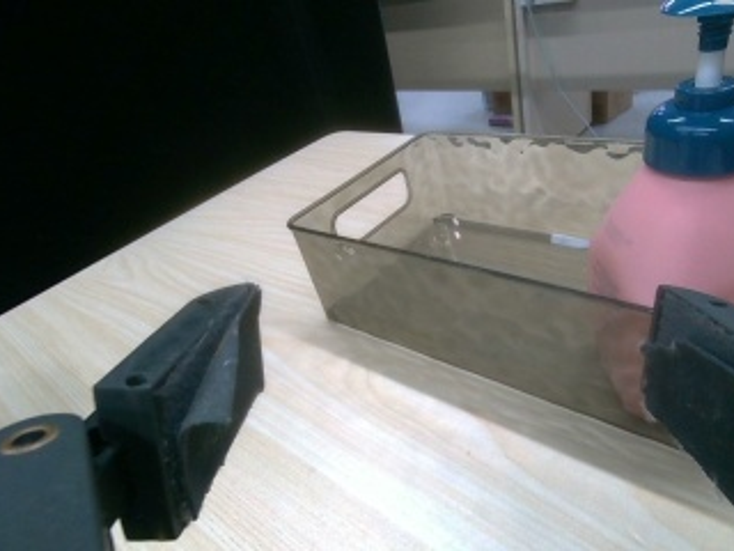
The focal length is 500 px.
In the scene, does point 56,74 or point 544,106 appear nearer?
point 56,74

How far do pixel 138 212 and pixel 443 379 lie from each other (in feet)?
3.09

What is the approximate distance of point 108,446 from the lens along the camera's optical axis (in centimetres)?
6.8

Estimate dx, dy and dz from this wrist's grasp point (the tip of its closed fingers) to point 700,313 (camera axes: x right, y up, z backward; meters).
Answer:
(0.038, 0.000, 0.033)

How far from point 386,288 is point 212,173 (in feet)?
3.31

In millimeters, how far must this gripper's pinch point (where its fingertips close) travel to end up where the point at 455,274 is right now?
122

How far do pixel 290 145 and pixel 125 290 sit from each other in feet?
3.30

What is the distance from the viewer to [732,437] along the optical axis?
2.77 inches

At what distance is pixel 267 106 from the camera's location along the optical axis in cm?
129.6

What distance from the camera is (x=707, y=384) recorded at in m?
0.08

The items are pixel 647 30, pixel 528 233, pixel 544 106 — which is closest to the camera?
pixel 528 233

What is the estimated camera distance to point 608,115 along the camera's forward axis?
2052mm

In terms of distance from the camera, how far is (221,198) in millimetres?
593

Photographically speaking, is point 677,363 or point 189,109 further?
point 189,109

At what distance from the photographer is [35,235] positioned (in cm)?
89.8

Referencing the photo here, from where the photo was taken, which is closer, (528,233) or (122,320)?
(528,233)

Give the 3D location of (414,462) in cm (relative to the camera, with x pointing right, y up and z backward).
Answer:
(2.3, -9.0, -23.8)

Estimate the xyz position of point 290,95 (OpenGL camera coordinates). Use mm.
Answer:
(-203, 485, -1360)

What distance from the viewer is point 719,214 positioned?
0.16 metres

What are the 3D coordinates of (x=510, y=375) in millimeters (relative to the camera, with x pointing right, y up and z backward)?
(74, -51, -250)

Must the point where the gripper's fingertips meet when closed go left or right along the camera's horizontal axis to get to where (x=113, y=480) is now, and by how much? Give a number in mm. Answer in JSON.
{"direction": "left", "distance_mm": 50}

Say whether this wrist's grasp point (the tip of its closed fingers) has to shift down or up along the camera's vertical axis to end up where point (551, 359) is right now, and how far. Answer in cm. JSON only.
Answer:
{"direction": "down", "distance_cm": 3.2}

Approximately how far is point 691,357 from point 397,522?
0.564 feet

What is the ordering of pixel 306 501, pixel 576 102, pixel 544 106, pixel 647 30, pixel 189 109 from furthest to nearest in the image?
1. pixel 576 102
2. pixel 544 106
3. pixel 647 30
4. pixel 189 109
5. pixel 306 501

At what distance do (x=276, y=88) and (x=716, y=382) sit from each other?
53.93 inches

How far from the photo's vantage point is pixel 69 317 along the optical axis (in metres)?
0.44

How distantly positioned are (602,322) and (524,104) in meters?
1.65
